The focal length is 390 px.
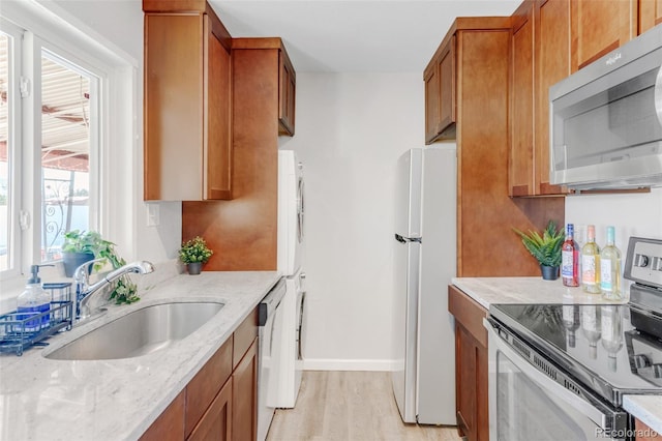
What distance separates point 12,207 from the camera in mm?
1388

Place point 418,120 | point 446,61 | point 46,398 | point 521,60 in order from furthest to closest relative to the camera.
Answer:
point 418,120, point 446,61, point 521,60, point 46,398

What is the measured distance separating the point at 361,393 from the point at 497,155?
73.6 inches

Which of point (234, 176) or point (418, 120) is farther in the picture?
point (418, 120)

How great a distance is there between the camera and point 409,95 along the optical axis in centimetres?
316

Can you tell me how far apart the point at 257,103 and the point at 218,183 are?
60 cm

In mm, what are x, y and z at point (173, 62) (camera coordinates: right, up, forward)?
(-847, 847, 2070)

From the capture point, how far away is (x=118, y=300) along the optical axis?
165 cm

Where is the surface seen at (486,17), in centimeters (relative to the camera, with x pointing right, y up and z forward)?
(87, 114, 216)

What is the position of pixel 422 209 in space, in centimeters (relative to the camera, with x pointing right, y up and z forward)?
(52, 6, 220)

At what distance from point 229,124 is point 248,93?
0.82ft

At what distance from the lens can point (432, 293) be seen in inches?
87.4

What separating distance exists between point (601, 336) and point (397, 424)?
4.97 feet

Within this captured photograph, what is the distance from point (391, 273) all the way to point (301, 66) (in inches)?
71.7

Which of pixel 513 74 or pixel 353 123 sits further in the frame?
pixel 353 123

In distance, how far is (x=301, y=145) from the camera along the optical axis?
3189 millimetres

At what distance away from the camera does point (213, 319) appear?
140cm

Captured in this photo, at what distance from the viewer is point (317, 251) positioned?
3207 mm

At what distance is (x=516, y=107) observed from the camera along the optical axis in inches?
81.4

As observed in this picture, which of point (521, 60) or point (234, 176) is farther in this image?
point (234, 176)

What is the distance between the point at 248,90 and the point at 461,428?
7.72 feet

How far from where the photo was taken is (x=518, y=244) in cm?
220

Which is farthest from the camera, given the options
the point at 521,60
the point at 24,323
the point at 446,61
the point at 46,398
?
the point at 446,61
